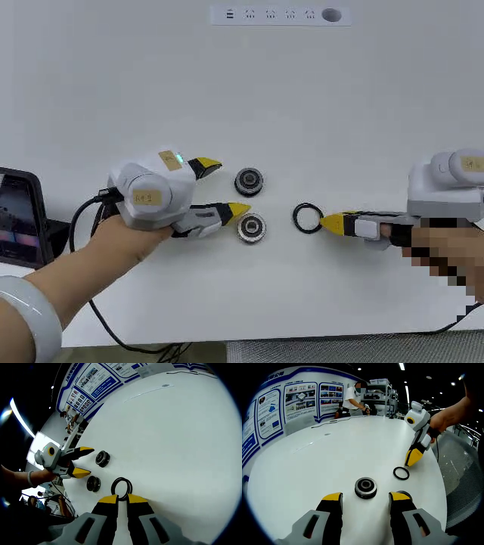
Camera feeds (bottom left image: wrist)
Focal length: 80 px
(1) Point 168,489 nearer to the lens than point 153,459?
[A] Yes
[B] No
Solution: A
(2) Is the distance from the camera to point 156,487 greater than the distance to point 104,393?
[A] No
[B] Yes
Solution: A
(3) Which is the more faraway one, point 153,403 or point 79,483?
[A] point 153,403
[B] point 79,483
Solution: B
(4) Estimate how far from the lens point 104,500 is.
[A] 8.1 in
[B] 5.1 in
[C] 3.2 in
Solution: C
